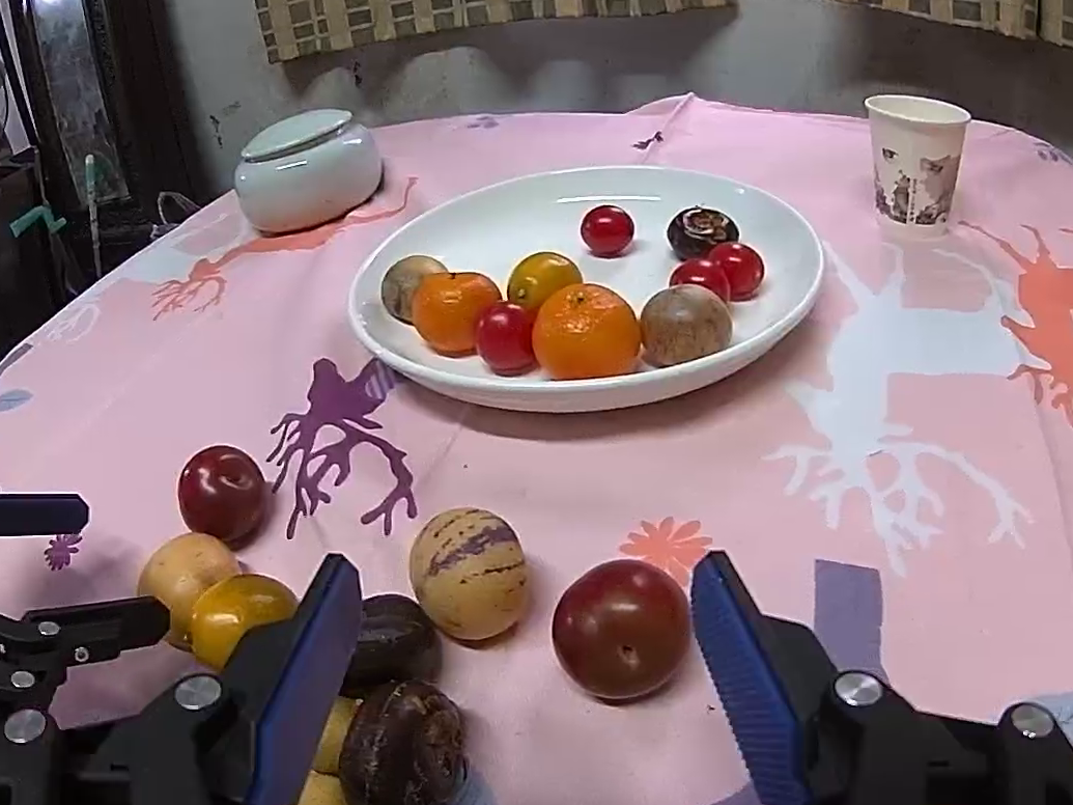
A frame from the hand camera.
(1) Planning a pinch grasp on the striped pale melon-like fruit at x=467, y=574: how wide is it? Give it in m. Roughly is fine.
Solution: 0.04 meters wide.
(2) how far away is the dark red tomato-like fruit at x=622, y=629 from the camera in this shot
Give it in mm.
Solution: It's roughly 161 millimeters from the lens.
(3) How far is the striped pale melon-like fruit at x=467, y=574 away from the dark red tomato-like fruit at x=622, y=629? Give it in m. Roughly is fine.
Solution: Close to 0.05 meters.
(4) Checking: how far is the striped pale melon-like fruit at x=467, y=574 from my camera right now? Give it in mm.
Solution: The camera is 180 millimeters from the striped pale melon-like fruit at x=467, y=574.
